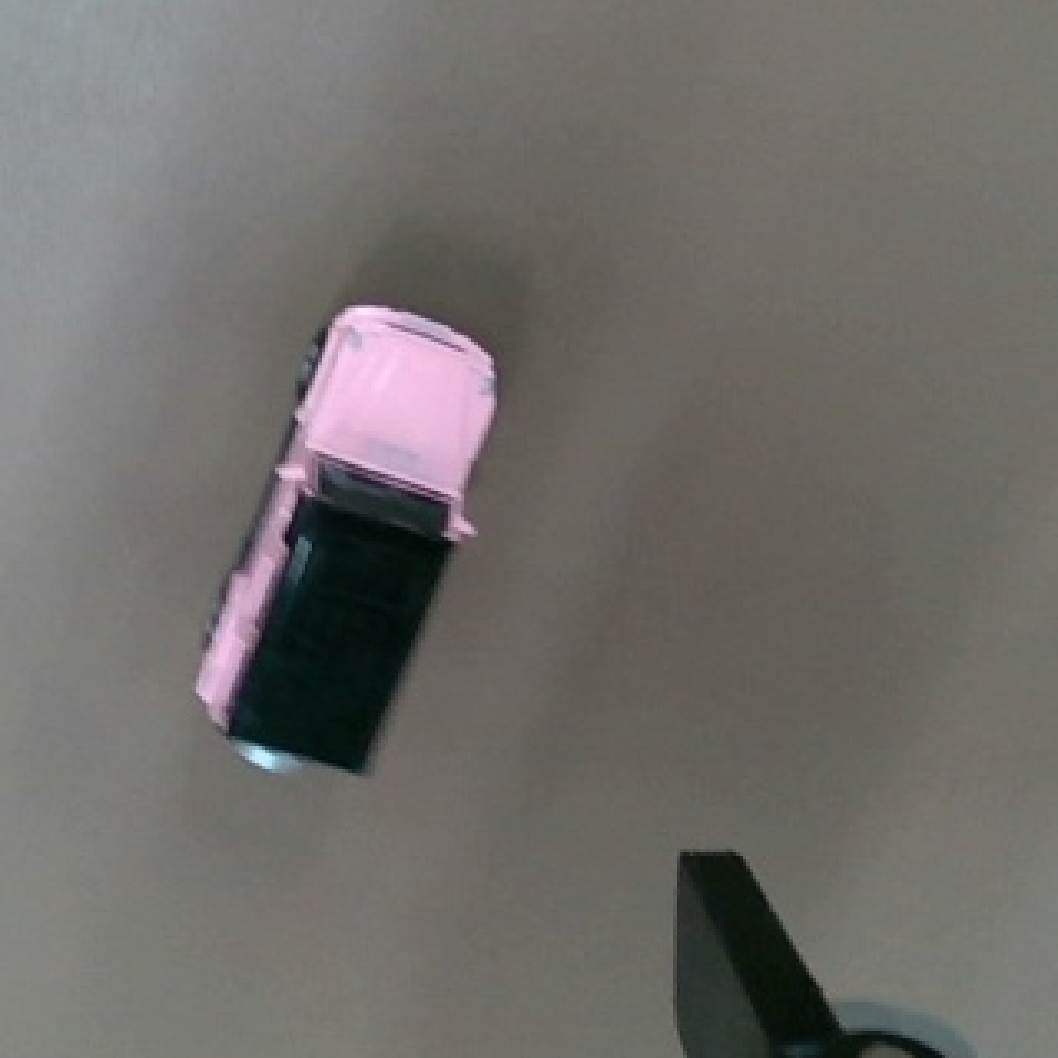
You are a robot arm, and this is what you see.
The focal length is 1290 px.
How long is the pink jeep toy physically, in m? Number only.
0.128
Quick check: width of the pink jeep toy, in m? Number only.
0.053
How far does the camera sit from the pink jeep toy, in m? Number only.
0.336
